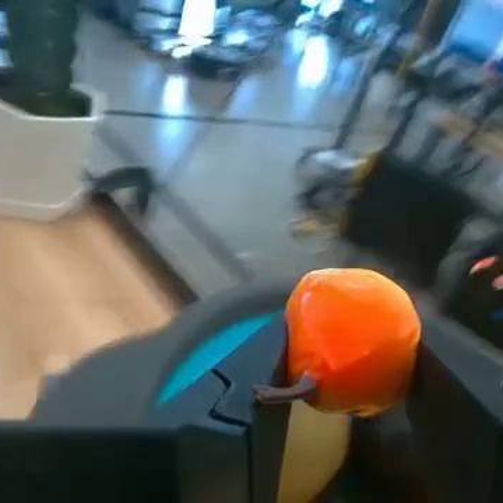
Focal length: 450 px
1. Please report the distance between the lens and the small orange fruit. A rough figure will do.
approximately 9 cm
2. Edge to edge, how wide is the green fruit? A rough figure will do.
not in this picture
